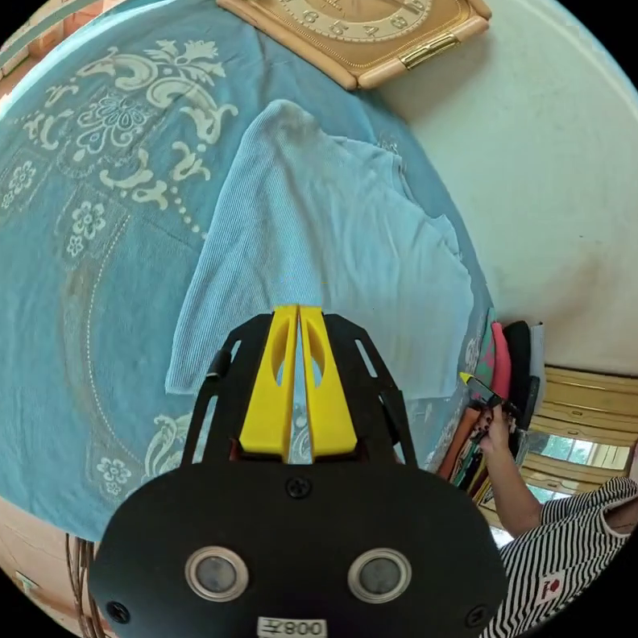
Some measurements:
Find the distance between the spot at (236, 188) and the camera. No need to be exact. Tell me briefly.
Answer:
The camera sees the spot at (236, 188) at a depth of 29 cm.
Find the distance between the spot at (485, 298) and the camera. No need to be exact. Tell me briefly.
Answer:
The camera sees the spot at (485, 298) at a depth of 126 cm.
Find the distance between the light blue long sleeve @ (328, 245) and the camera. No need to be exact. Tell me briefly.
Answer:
The camera sees the light blue long sleeve @ (328, 245) at a depth of 41 cm.
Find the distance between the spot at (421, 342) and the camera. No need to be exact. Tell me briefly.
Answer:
The camera sees the spot at (421, 342) at a depth of 65 cm.
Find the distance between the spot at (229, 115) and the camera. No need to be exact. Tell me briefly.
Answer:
The camera sees the spot at (229, 115) at a depth of 28 cm.
